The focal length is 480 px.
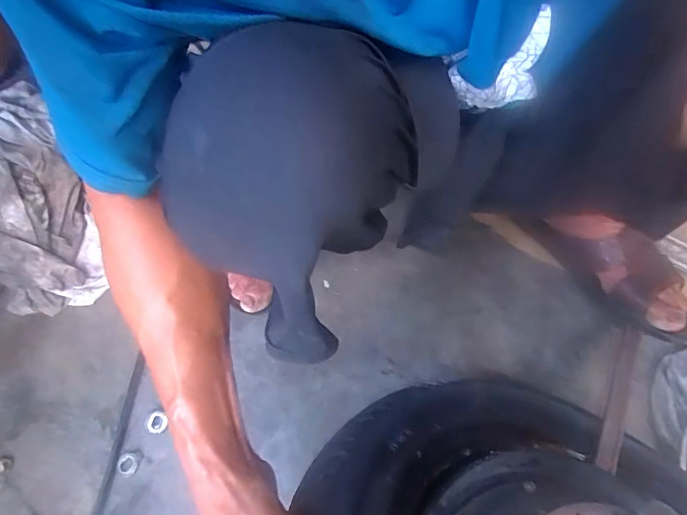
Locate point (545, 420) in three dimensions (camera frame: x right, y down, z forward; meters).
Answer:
(0.174, 0.142, 0.423)

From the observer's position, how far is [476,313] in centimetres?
54.8

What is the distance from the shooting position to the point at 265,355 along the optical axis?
0.53m

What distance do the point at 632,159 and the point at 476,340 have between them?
30.6 centimetres

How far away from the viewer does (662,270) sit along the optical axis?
1.750 ft

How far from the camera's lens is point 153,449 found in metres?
0.49

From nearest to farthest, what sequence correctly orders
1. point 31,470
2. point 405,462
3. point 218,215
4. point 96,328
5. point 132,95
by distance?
point 132,95 → point 218,215 → point 405,462 → point 31,470 → point 96,328

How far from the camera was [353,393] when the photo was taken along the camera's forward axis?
530 mm

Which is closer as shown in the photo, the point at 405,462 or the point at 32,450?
the point at 405,462

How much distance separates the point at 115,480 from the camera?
0.47 m

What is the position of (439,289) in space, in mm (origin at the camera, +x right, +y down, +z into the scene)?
(111, 37, 560)

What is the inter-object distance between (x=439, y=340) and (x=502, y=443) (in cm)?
16.3

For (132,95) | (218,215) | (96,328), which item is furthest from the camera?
(96,328)

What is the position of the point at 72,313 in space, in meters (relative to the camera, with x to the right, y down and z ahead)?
(-0.326, 0.068, 0.556)

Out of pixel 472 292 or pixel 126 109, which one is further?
pixel 472 292

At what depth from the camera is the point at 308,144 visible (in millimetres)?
278

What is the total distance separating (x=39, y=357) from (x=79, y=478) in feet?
0.47

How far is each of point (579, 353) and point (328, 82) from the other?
1.381ft

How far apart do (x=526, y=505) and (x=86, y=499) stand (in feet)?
1.34

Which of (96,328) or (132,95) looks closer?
(132,95)

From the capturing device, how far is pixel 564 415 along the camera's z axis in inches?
17.17

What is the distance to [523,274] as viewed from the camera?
1.847 ft

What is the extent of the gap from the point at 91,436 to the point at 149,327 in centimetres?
28.6
